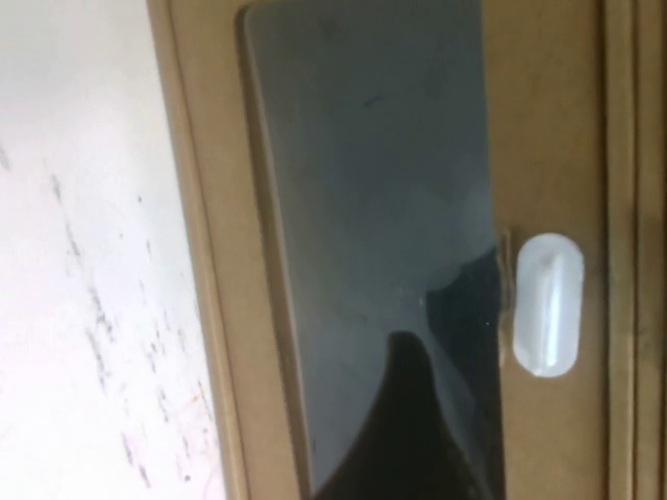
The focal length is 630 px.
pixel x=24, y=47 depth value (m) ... 0.16
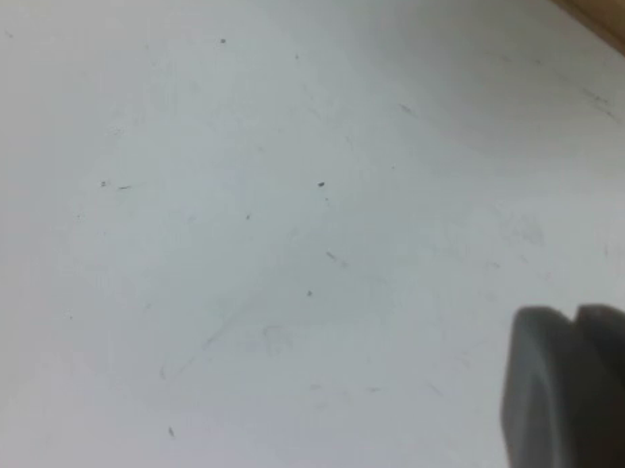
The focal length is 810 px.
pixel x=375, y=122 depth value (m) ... 0.45
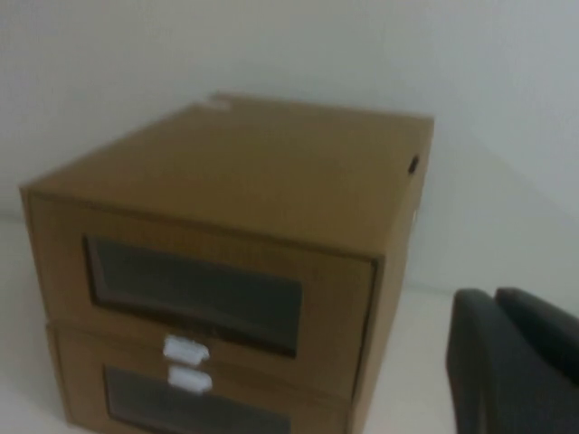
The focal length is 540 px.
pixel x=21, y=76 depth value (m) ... 0.80
